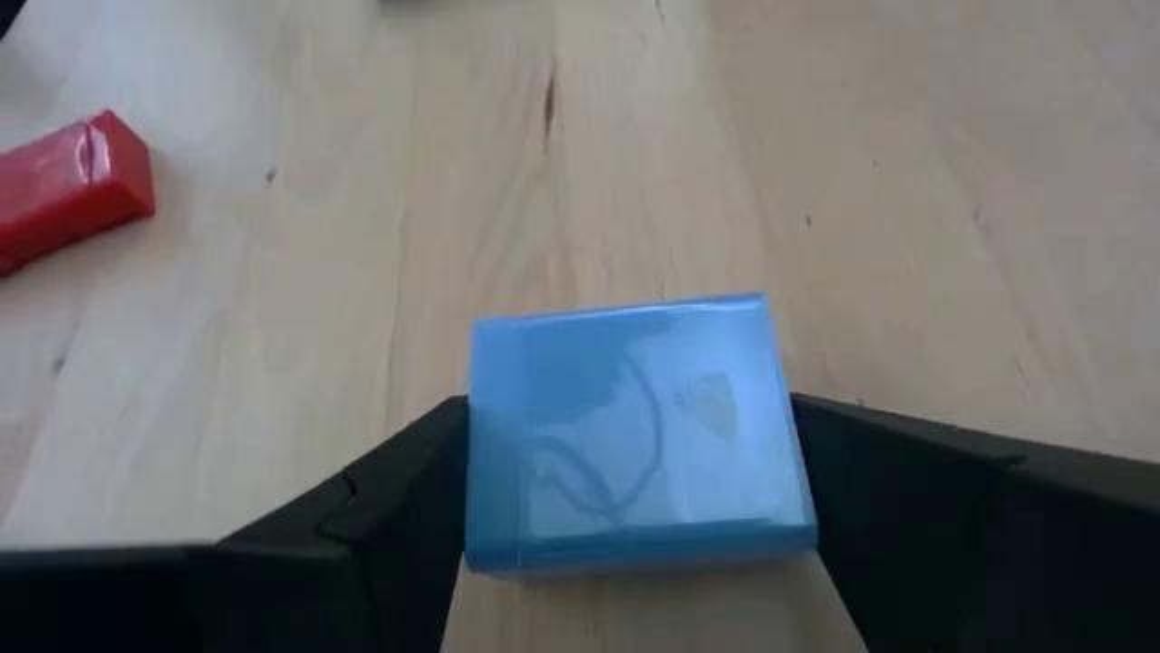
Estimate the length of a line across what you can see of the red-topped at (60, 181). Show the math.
True span ≈ 3.3 cm
Endpoints: (43, 138), (84, 237)
Span in the image = √((84 - 43)² + (237 - 138)²) = 107 px
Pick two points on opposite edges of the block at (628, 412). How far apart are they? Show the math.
True span ≈ 4.4 cm
Endpoints: (619, 308), (643, 566)
Span in the image = √((643 - 619)² + (566 - 308)²) = 259 px
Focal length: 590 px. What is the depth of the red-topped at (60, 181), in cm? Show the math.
Distance from the camera = focal length × true span / span in the image = 590 × 3.3 / 107 = 18.2 cm
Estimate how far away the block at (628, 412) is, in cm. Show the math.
Distance from the camera = focal length × true span / span in the image = 590 × 4.4 / 259 = 10.0 cm
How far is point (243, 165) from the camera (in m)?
0.186
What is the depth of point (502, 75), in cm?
18.6
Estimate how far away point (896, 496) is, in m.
0.071
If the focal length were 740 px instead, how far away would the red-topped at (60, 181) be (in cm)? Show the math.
Distance from the camera = focal length × true span / span in the image = 740 × 3.3 / 107 = 22.8 cm
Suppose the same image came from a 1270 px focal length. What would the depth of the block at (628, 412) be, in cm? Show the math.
Distance from the camera = focal length × true span / span in the image = 1270 × 4.4 / 259 = 21.6 cm
